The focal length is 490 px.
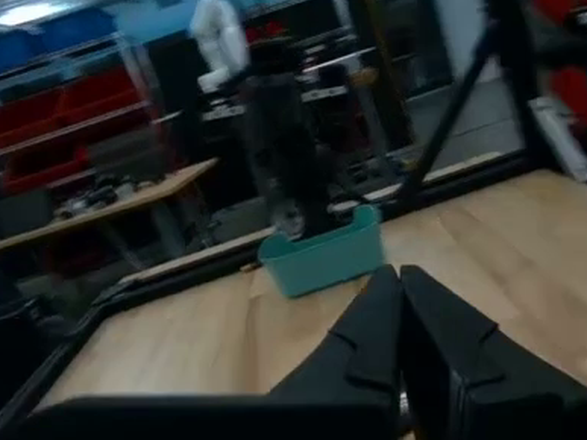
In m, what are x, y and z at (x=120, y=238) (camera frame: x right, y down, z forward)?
(-1.023, 0.112, 3.066)

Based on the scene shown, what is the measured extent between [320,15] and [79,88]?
6.324ft

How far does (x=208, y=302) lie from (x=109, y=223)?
249.8cm

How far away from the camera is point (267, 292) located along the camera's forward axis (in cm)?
66.2

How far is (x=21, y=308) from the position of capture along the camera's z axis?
232.5 centimetres

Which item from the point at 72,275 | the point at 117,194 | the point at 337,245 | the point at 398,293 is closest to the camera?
the point at 398,293

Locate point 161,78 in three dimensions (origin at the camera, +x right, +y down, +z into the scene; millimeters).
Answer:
(-964, -1051, 3724)

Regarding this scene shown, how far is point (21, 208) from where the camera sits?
9.326 ft

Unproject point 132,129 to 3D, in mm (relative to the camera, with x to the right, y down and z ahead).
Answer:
(-1146, -652, 3660)

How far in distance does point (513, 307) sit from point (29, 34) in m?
3.900

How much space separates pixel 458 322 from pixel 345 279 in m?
0.527

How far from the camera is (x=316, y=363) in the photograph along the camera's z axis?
0.066 metres

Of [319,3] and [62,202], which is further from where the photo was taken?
[319,3]

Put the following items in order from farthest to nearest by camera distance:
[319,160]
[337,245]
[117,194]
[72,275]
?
[72,275]
[117,194]
[319,160]
[337,245]

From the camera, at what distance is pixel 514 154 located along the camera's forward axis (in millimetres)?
750

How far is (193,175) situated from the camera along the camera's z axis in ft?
9.378

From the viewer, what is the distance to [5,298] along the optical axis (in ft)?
10.360

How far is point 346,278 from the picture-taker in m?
0.597

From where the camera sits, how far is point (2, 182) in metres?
3.687

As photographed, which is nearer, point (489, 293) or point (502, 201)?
point (489, 293)

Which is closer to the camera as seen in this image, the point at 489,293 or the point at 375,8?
the point at 489,293

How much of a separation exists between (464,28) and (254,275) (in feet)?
13.134

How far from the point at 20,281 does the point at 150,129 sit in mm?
1487
